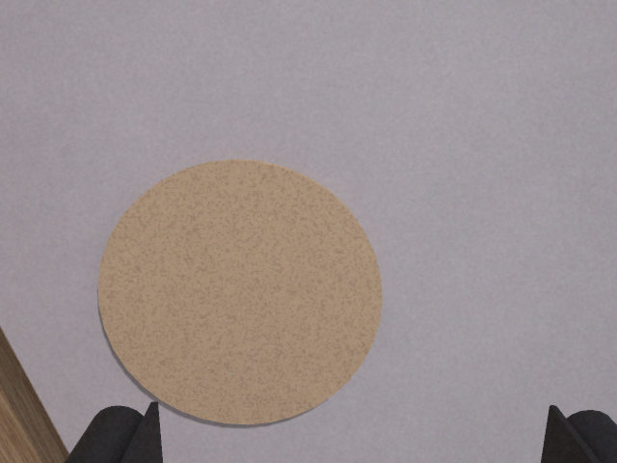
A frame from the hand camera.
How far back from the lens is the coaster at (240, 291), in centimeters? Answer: 17.8
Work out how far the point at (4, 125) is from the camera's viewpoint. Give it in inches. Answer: 6.5
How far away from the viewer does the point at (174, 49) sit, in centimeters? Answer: 16.0
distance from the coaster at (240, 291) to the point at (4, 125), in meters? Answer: 0.095
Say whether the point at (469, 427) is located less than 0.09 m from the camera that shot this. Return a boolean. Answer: False
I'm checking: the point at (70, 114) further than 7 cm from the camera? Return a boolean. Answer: True
